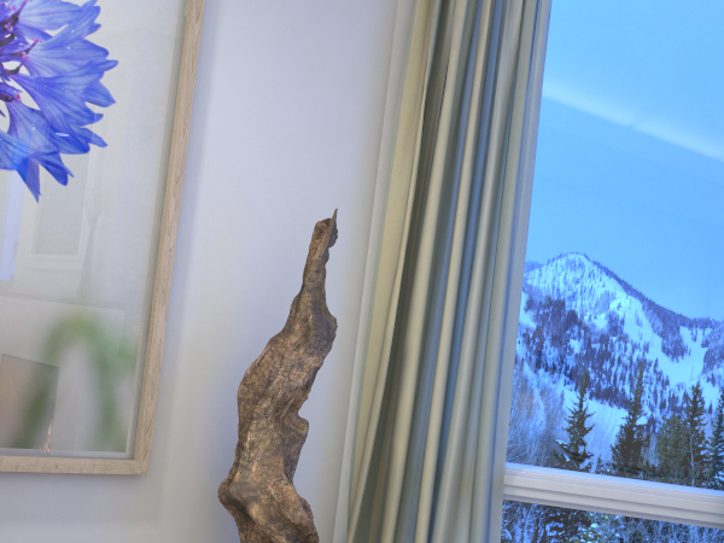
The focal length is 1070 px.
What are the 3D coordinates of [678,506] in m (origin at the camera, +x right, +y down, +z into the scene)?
(0.79, 0.59, 2.68)

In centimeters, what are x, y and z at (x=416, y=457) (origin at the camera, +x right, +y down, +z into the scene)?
(14, 48, 272)

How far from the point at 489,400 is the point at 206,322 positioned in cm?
73

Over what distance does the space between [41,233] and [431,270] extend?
3.20ft

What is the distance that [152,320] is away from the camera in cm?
240

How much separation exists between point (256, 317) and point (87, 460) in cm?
54

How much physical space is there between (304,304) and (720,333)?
110 centimetres

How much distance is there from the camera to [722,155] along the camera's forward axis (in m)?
2.81

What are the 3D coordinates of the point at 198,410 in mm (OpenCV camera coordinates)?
(-388, 330, 2504)

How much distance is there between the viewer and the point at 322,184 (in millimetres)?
2710

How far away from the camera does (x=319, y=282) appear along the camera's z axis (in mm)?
2471

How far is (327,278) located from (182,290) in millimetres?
416

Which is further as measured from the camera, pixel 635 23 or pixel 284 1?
pixel 635 23

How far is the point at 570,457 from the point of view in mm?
2787

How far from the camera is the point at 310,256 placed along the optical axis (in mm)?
2472

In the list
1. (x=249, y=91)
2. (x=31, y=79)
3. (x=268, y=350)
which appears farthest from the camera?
(x=249, y=91)

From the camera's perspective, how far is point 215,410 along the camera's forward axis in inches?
99.6

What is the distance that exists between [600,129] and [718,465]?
917 mm

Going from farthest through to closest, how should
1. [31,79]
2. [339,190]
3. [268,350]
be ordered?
[339,190]
[268,350]
[31,79]

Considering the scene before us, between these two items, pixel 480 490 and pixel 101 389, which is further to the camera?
pixel 480 490

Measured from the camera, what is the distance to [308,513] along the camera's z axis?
7.75 ft

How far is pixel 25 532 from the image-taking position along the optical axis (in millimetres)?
2248

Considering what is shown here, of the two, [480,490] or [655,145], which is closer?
[480,490]
